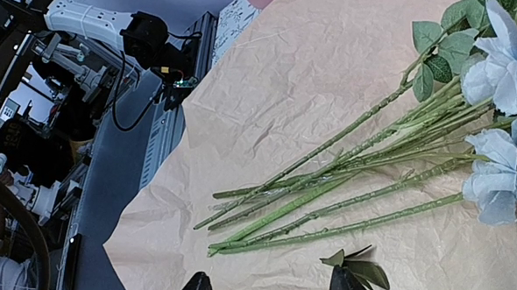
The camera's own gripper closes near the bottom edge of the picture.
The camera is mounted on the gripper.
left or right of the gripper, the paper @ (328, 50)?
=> Right
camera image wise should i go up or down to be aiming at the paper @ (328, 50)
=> Up
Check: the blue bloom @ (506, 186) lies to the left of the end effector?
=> No
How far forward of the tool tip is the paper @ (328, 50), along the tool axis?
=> 26.5 cm
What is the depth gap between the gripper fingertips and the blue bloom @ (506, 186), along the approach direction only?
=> 3.5 cm
